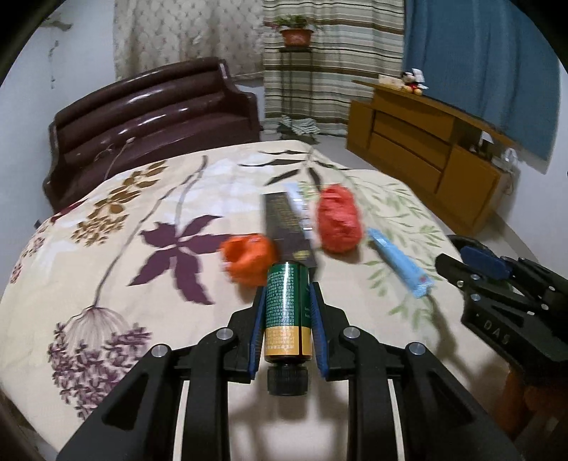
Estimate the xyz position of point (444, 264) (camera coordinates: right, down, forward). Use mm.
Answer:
(124, 20, 139)

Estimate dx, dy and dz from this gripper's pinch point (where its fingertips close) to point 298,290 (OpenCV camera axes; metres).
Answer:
(0.005, -0.009, -0.024)

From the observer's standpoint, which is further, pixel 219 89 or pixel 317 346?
pixel 219 89

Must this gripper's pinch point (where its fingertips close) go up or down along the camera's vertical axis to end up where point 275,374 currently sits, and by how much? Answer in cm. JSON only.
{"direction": "down", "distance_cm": 2.9}

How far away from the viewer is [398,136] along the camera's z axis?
1.243 m

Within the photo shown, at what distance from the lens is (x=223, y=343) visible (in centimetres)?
7.1

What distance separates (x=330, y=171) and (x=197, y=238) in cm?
24.1

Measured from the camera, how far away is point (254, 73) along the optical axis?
5.911 ft

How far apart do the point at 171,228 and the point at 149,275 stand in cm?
7.1

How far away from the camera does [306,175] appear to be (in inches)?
13.13

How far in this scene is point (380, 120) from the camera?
1.336 metres

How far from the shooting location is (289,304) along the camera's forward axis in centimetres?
10.1

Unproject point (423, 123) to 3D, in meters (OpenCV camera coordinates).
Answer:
(0.817, -0.693, 0.990)

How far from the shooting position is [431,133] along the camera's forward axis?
0.968 metres

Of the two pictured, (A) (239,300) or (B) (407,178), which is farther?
(B) (407,178)

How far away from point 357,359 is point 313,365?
88mm

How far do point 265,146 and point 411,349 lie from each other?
0.465 meters

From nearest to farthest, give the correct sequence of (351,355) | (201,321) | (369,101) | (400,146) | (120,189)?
(351,355) < (201,321) < (120,189) < (400,146) < (369,101)

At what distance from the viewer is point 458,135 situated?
0.837m

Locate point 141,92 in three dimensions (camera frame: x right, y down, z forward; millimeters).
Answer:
(-1333, -1334, 1305)

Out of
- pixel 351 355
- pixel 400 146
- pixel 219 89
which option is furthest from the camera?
pixel 219 89

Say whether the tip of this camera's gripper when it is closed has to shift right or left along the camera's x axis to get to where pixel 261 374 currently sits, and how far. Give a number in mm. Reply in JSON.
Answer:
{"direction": "left", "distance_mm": 19}

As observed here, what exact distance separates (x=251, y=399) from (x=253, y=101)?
6.202ft

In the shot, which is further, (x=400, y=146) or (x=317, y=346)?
(x=400, y=146)

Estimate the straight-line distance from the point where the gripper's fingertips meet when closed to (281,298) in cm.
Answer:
2.9

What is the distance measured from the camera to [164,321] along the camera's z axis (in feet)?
0.514

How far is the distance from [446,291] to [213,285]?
226 millimetres
